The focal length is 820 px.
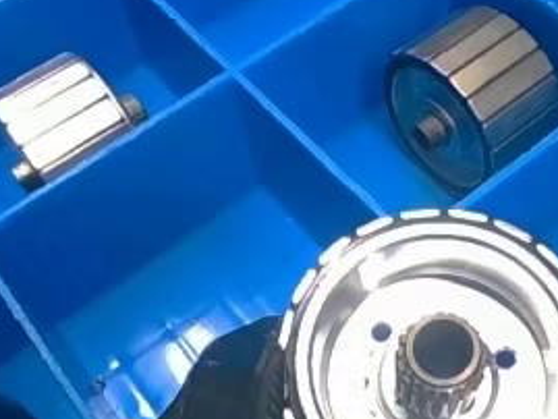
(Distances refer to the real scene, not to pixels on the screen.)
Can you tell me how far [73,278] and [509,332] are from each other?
0.101 meters

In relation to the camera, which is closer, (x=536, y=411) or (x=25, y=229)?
(x=536, y=411)

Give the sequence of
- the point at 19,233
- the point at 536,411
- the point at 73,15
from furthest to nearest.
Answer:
the point at 73,15
the point at 19,233
the point at 536,411

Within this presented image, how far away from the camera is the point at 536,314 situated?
0.088 m

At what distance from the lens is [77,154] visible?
16.2 cm

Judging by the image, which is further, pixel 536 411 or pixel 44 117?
pixel 44 117

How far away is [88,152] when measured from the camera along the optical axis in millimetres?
163

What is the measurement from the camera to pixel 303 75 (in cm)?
17.0

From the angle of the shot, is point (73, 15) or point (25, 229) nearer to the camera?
point (25, 229)

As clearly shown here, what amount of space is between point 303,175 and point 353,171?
0.029 metres

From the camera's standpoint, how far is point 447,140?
16.7 centimetres

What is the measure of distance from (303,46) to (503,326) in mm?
90

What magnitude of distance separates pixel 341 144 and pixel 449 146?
2.9cm

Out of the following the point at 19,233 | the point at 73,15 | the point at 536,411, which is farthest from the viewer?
the point at 73,15

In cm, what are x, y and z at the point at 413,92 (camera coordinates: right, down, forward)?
(2.8, -2.4, 16.9)

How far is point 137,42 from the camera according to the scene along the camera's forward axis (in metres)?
0.199

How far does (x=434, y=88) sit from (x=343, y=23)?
2.3cm

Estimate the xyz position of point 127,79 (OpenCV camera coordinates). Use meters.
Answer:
(-0.036, -0.031, 0.204)

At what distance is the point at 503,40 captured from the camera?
161 mm

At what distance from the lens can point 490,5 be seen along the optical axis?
0.171 metres

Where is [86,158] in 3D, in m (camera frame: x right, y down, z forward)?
(-0.037, -0.010, 0.163)

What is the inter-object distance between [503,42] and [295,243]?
0.193ft

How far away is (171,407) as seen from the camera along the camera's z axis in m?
0.079
